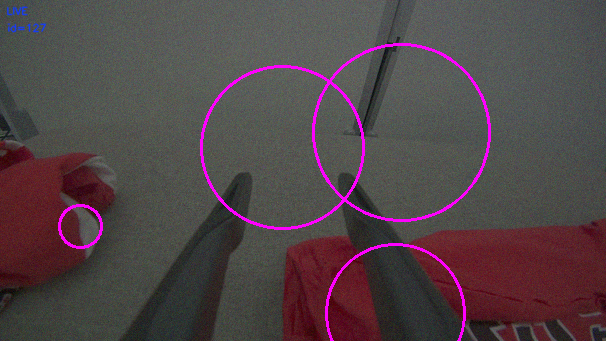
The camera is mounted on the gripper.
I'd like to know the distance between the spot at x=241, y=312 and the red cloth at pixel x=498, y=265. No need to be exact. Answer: Best guess: 205 millimeters.
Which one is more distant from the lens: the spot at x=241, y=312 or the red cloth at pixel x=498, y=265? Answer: The more distant is the red cloth at pixel x=498, y=265.
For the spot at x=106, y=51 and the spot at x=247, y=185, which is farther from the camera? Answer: The spot at x=106, y=51, by depth.
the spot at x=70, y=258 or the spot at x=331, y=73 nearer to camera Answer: The spot at x=70, y=258 sits closer.
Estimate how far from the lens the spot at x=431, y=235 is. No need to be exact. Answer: Looks like 210 millimeters.
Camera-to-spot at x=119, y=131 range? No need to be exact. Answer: It's 348 millimeters away.
